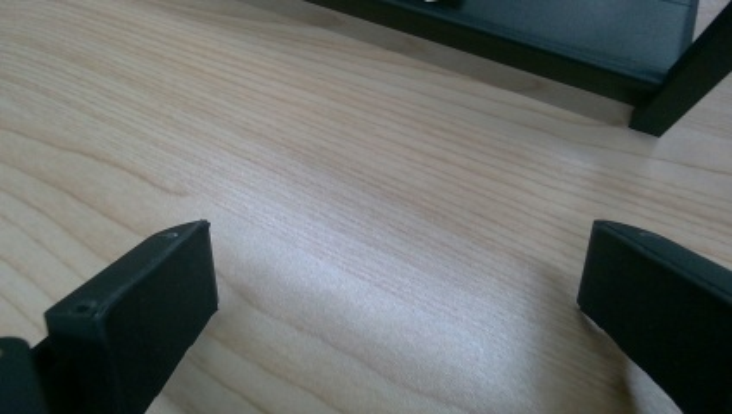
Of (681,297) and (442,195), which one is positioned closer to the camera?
(681,297)

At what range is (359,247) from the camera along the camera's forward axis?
10.7 cm

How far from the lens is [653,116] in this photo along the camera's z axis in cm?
11.9

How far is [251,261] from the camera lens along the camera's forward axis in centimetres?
10.5

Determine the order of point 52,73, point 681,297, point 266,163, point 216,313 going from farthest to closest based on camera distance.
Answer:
point 52,73 → point 266,163 → point 216,313 → point 681,297

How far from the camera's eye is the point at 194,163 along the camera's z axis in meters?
0.122

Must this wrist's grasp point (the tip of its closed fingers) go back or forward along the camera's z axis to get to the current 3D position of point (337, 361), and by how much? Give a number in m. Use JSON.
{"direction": "back", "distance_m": 0.020}

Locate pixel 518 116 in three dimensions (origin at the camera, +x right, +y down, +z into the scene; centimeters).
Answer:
(5.3, -3.1, 12.9)

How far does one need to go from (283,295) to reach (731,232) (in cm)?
12.8

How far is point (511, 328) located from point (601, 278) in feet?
0.087

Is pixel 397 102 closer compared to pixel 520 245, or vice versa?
pixel 520 245

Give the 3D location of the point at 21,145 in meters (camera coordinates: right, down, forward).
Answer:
(-0.117, -0.021, 0.127)

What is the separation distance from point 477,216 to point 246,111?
0.086 m

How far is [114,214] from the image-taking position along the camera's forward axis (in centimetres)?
11.3

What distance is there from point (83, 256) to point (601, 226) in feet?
0.437

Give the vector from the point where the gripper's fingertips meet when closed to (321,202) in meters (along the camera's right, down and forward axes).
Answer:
(-0.022, -0.008, 0.001)

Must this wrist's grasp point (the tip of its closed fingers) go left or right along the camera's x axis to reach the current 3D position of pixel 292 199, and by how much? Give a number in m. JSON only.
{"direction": "left", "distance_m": 0.031}

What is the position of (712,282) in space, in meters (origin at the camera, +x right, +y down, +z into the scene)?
(0.055, 0.012, 0.059)

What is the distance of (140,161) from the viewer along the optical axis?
123mm

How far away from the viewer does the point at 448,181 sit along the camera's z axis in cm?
11.7

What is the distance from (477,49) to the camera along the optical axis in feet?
0.466

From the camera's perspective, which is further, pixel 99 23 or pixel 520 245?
pixel 99 23

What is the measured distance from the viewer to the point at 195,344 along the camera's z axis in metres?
0.094

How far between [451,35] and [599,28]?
0.171 ft

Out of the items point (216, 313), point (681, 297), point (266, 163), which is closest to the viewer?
point (681, 297)

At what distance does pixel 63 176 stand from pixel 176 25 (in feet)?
0.257

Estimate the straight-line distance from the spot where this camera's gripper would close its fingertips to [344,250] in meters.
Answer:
0.017
